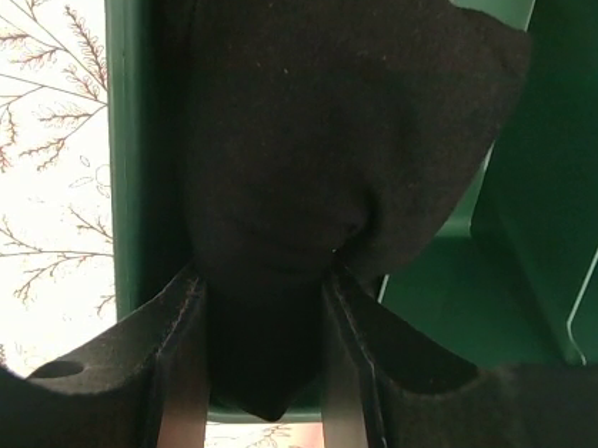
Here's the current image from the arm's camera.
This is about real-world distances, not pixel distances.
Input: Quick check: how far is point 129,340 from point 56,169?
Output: 12.5cm
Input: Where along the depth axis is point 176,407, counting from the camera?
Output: 7.8cm
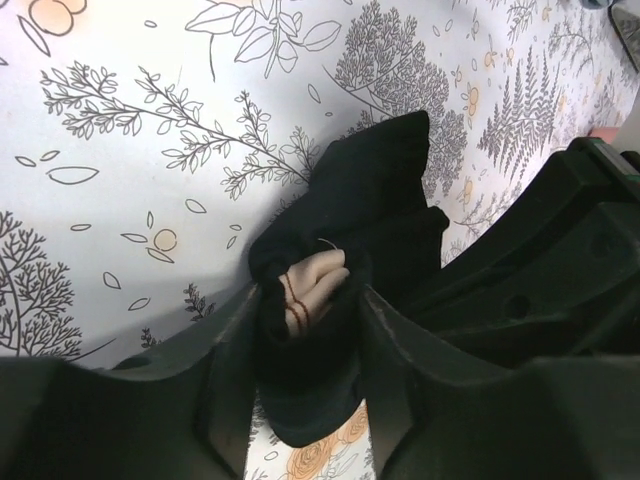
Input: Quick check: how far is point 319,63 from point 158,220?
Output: 8.2cm
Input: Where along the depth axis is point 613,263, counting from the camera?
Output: 11.0cm
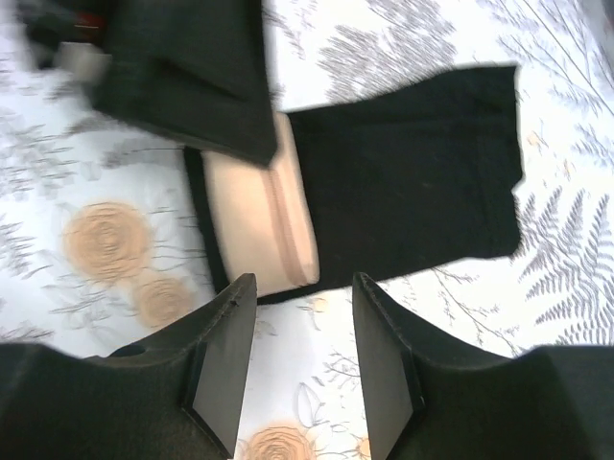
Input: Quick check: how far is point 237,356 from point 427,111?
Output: 17.7cm
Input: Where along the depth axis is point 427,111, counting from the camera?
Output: 21.7cm
